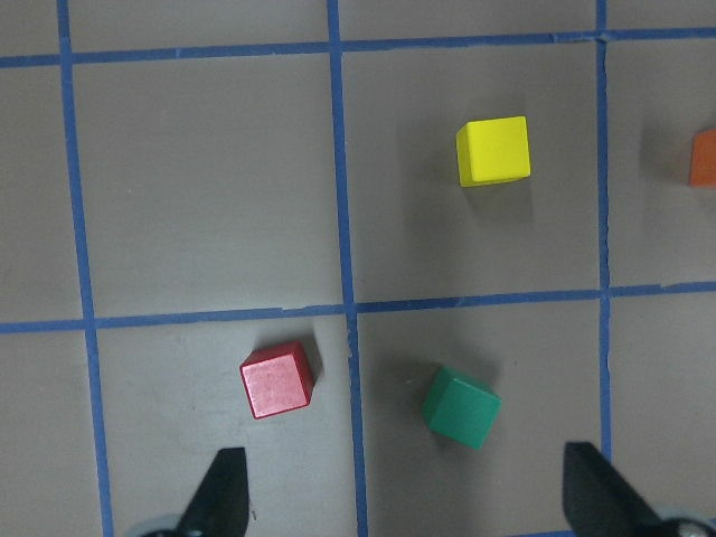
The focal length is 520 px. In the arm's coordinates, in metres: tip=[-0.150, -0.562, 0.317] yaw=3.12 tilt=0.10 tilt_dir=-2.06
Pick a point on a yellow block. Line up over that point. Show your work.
Yellow block: at (493, 148)
Going straight down, the gripper lands at: (361, 324)
Error right in the image ≈ 0.109 m
Error up in the image ≈ 0.150 m
Image right, in the arm's axes = (cos(yaw), sin(yaw)) = (cos(3.12), sin(3.12)) = (-1.000, 0.022)
Image up, in the arm's axes = (-sin(yaw), cos(yaw)) = (-0.022, -1.000)
Move = error right · image right + error up · image up = 0.109 · (-1.000, 0.022) + 0.150 · (-0.022, -1.000) = (-0.112, -0.148) m
Target = tip + move = (-0.150, -0.562) + (-0.112, -0.148) = (-0.262, -0.710) m
Length of the move = √((-0.112)² + (-0.148)²) = 0.186 m
Already lined up (within 0.02 m)? 0.186 ≥ 0.02, so no
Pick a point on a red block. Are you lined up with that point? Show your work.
Red block: at (276, 377)
Going straight down, the gripper lands at: (361, 324)
Error right in the image ≈ -0.073 m
Error up in the image ≈ -0.036 m
Image right, in the arm's axes = (cos(yaw), sin(yaw)) = (cos(3.12), sin(3.12)) = (-1.000, 0.022)
Image up, in the arm's axes = (-sin(yaw), cos(yaw)) = (-0.022, -1.000)
Move = error right · image right + error up · image up = -0.073 · (-1.000, 0.022) + (-0.036) · (-0.022, -1.000) = (0.074, 0.034) m
Target = tip + move = (-0.150, -0.562) + (0.074, 0.034) = (-0.076, -0.528) m
Length of the move = √(0.074² + 0.034²) = 0.081 m
Lined up (within 0.02 m)? 0.081 ≥ 0.02, so no
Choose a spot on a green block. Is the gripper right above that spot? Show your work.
Green block: at (461, 408)
Going straight down, the gripper lands at: (361, 324)
Error right in the image ≈ 0.081 m
Error up in the image ≈ -0.066 m
Image right, in the arm's axes = (cos(yaw), sin(yaw)) = (cos(3.12), sin(3.12)) = (-1.000, 0.022)
Image up, in the arm's axes = (-sin(yaw), cos(yaw)) = (-0.022, -1.000)
Move = error right · image right + error up · image up = 0.081 · (-1.000, 0.022) + (-0.066) · (-0.022, -1.000) = (-0.080, 0.068) m
Target = tip + move = (-0.150, -0.562) + (-0.080, 0.068) = (-0.230, -0.494) m
Length of the move = √((-0.080)² + 0.068²) = 0.105 m
Lined up (within 0.02 m)? 0.105 ≥ 0.02, so no
